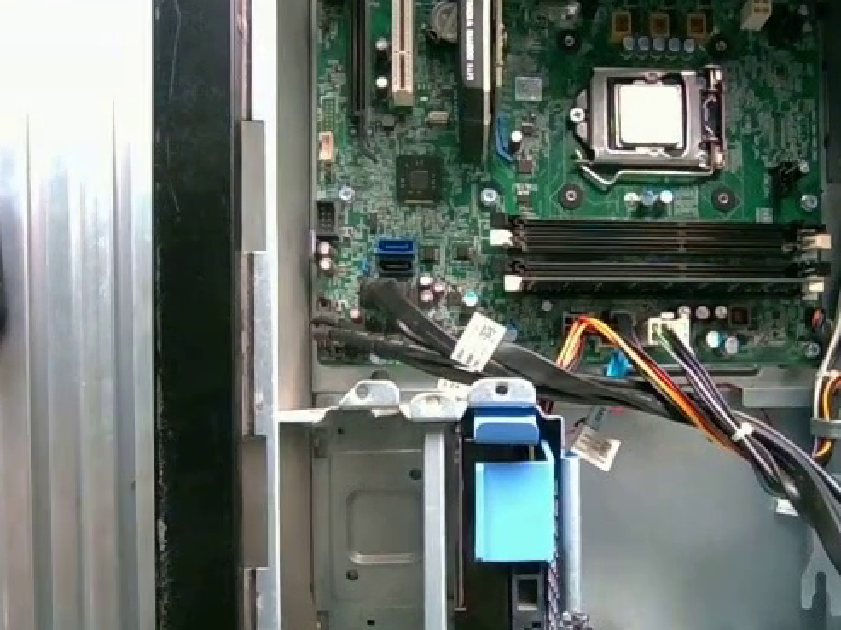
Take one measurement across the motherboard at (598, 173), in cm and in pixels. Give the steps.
True size ≈ 24.2 cm
Opposite edges: (318, 173), (819, 173)
Size in pixels = 819 - 318 = 501 px
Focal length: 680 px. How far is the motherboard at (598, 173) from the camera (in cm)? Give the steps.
Depth = focal length × true size / size in pixels = 680 × 24.2 / 501 = 32.8 cm
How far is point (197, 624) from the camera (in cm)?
15.3
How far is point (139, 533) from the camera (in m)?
0.321
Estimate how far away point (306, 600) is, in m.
0.297
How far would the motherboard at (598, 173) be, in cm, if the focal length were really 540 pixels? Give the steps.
Depth = focal length × true size / size in pixels = 540 × 24.2 / 501 = 26.1 cm
